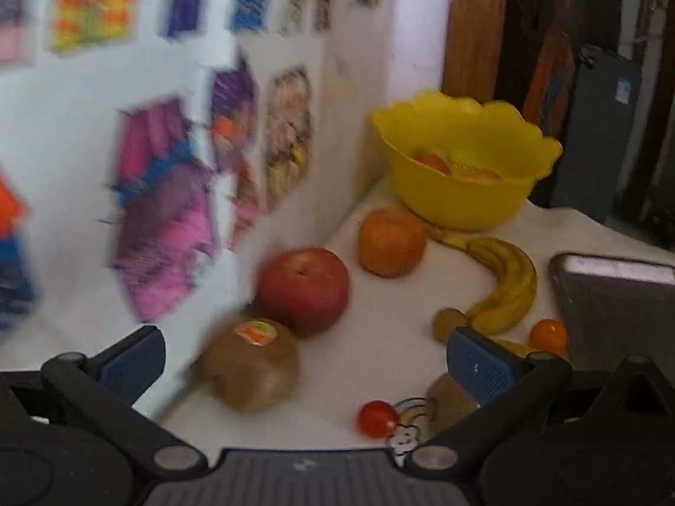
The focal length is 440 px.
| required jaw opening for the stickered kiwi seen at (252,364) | 60 millimetres. |
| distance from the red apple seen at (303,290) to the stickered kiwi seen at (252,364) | 73 millimetres. |
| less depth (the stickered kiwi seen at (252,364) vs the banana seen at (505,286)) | The stickered kiwi. |
